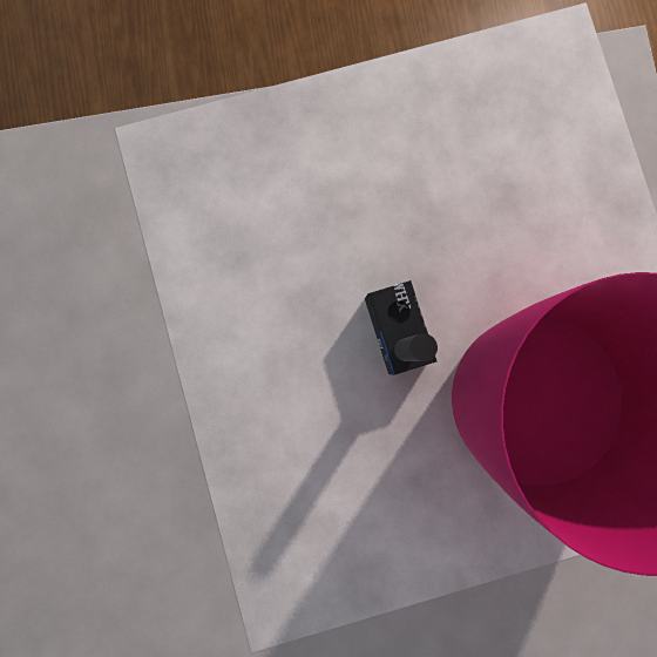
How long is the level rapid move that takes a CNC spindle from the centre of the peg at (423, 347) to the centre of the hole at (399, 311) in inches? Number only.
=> 1.2
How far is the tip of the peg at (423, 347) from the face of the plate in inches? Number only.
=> 2.7
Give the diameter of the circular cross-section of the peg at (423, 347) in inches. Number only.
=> 0.7
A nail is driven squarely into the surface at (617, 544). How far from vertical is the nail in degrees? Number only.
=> 87
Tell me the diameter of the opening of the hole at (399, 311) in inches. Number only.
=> 0.7
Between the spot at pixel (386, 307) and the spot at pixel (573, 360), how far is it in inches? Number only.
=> 6.8
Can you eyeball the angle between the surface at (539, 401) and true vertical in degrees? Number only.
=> 90
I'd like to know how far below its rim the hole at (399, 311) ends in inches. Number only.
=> 0.3
